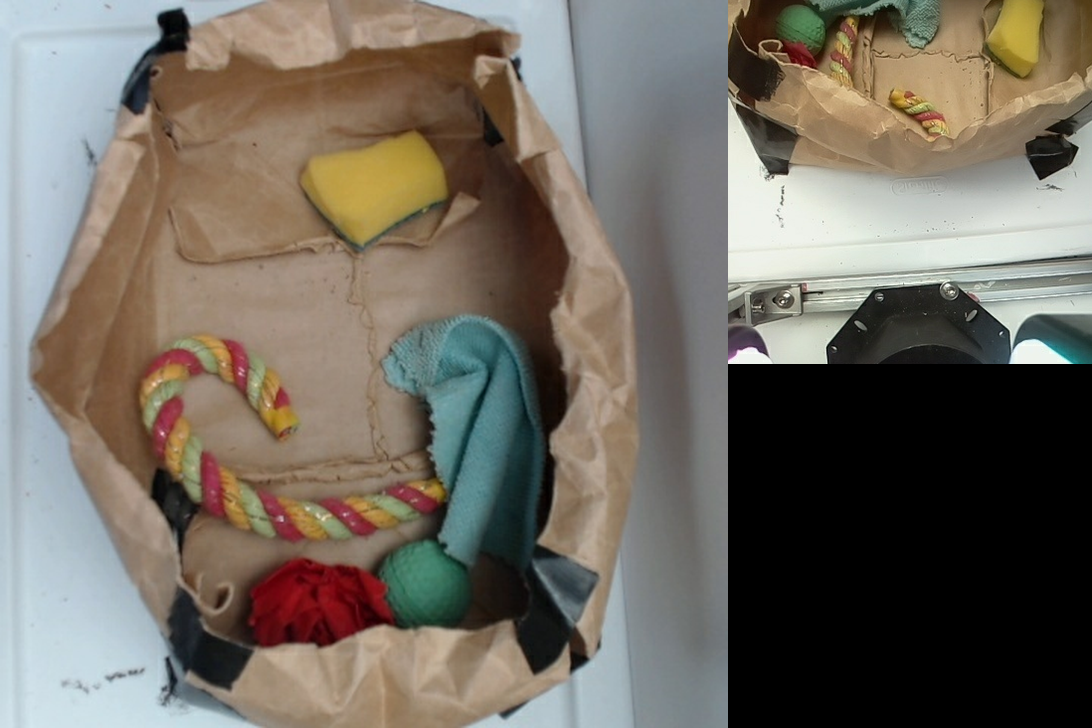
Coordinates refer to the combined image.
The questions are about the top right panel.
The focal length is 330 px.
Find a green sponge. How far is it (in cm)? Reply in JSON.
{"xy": [1017, 30], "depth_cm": 25.9}
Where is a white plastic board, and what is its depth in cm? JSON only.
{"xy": [917, 217], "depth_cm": 29.4}
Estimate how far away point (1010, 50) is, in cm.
26.2
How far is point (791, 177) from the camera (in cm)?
30.0
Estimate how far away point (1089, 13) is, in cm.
24.2
